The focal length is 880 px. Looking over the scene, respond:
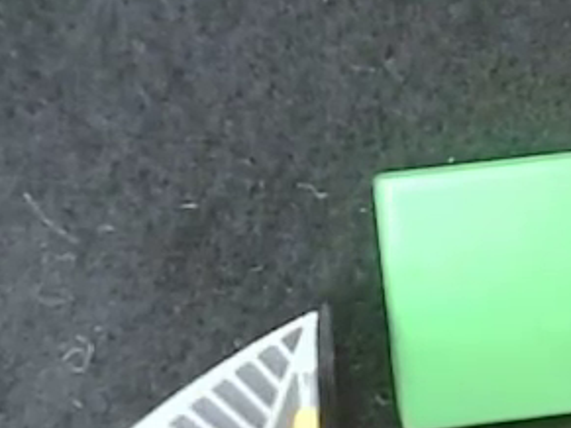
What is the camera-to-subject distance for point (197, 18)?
0.434 ft

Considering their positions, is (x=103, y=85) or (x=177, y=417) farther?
(x=103, y=85)

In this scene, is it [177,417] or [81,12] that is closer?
[177,417]

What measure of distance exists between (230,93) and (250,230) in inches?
0.81

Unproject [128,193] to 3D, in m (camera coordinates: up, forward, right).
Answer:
(0.003, 0.135, -0.023)

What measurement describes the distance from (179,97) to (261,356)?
4.1 cm

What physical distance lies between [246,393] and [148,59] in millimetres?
52

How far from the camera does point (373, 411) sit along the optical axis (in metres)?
0.137

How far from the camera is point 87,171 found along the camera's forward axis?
135 mm

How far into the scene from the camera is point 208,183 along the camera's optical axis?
0.442ft

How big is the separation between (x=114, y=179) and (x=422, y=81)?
48mm

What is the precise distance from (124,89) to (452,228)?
0.052 metres

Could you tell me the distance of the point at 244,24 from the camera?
13.2 centimetres

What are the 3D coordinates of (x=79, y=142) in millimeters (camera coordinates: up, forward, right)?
(11, 135, -30)

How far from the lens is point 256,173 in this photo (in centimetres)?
13.4

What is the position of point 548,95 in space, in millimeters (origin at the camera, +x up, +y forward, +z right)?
(18, 131, 40)

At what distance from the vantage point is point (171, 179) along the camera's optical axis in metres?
0.135

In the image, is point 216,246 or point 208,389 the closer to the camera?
point 208,389

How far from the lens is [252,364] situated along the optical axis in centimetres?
11.6

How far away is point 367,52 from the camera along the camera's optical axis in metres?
0.131
